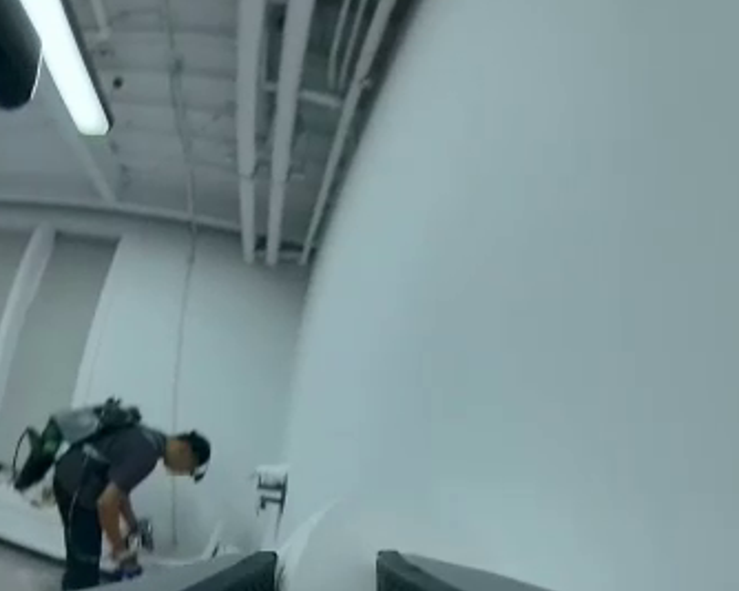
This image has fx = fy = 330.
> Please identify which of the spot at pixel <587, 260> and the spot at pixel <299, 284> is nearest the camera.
Going with the spot at pixel <587, 260>.
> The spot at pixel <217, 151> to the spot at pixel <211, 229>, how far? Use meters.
That's roughly 0.78 m.
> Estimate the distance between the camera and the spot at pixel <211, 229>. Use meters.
2.61 m or so.
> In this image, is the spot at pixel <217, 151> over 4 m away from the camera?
no
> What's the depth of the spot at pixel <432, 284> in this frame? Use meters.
It's roughly 0.33 m from the lens.
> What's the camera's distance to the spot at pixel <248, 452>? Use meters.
Somewhere near 1.89 m.
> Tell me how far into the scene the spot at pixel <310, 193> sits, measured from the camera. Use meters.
It's roughly 2.14 m from the lens.
